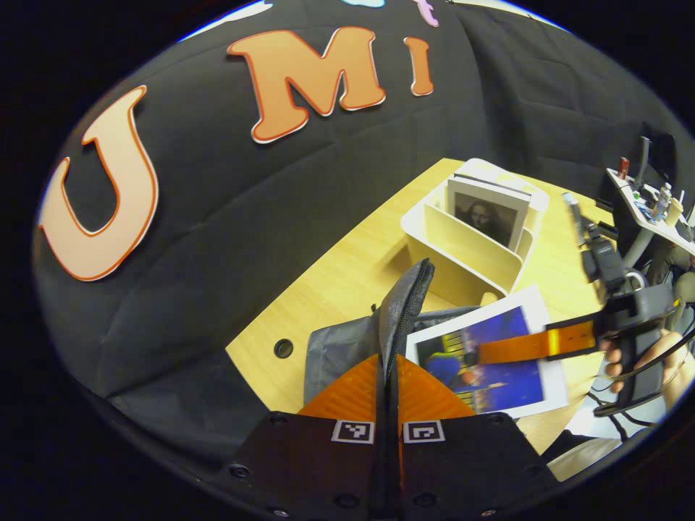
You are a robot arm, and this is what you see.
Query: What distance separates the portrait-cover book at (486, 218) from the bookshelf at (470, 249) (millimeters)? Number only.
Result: 84
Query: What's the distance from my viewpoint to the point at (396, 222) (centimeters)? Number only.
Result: 69.1
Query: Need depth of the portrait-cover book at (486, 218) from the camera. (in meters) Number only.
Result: 0.396
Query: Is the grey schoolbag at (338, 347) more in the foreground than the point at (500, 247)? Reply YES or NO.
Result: NO
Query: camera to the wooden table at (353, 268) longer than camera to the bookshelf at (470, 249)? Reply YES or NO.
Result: YES
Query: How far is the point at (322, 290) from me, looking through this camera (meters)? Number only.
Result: 0.602
